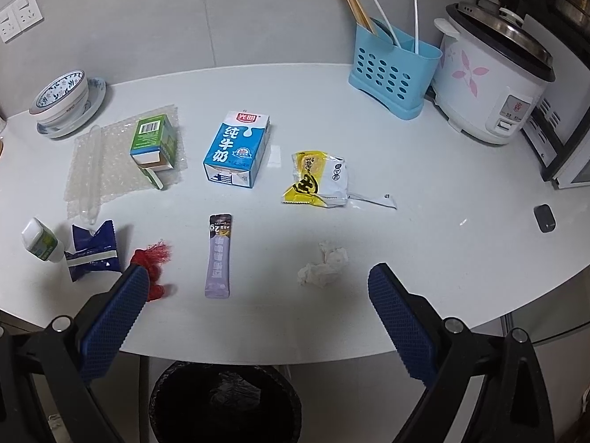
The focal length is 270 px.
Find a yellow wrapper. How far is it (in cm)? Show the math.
Pixel: (317, 180)
Endpoints: (293, 176), (347, 182)
Size in the image = √((347 - 293)² + (182 - 176)²) = 54 px
Real size ≈ 7.4 cm
Distance = focal length · real size / size in the image = 270 · 7.4 / 54 = 37.0 cm
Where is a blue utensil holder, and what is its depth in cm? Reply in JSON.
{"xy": [392, 76], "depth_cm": 40.3}
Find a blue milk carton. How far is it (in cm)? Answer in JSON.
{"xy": [238, 151], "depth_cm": 35.1}
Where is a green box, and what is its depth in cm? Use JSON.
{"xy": [154, 144], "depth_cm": 35.2}
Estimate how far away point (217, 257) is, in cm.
31.5
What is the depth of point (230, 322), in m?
0.272
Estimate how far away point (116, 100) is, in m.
0.523
